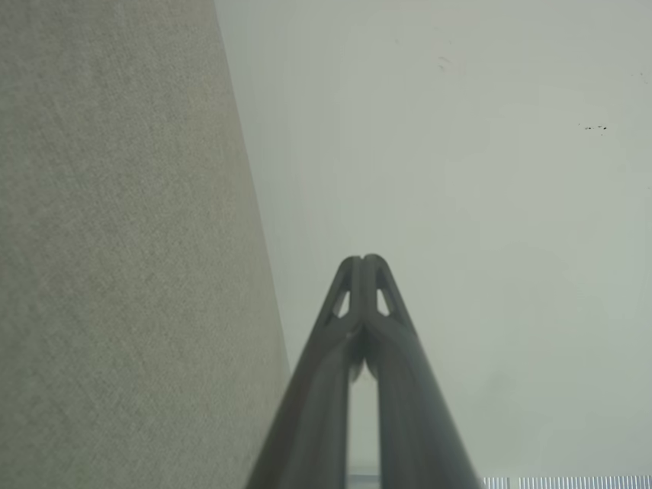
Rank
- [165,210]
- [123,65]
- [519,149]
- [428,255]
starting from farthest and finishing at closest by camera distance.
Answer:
[428,255], [519,149], [165,210], [123,65]

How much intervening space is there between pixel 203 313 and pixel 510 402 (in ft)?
3.15

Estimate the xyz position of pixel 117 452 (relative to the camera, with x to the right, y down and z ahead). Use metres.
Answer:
(-0.111, 0.111, 0.212)

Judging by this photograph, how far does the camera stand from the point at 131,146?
221 mm

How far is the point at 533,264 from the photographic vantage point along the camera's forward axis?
70.6cm

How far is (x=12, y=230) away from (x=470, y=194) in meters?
0.62

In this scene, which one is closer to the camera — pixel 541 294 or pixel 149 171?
pixel 149 171

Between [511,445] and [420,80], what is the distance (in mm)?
1050

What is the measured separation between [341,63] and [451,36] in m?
0.16

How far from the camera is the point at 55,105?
17.3 centimetres

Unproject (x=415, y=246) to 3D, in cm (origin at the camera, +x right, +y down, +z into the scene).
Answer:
(17.3, 0.3, 71.0)

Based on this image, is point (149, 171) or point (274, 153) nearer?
point (149, 171)

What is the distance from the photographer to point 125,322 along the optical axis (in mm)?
216

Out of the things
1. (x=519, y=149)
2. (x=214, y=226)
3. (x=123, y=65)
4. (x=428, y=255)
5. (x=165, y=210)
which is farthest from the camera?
(x=428, y=255)

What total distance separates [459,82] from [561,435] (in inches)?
38.11

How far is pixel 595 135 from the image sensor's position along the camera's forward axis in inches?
21.88

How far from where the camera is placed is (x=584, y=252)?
0.68m

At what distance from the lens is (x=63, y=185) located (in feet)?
0.58

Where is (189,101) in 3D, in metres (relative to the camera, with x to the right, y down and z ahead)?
(-0.099, -0.105, 0.286)

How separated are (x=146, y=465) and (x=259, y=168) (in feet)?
1.60

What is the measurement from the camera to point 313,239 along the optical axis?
2.363 ft

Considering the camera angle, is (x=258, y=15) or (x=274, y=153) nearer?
(x=258, y=15)

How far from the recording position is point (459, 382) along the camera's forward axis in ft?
3.04
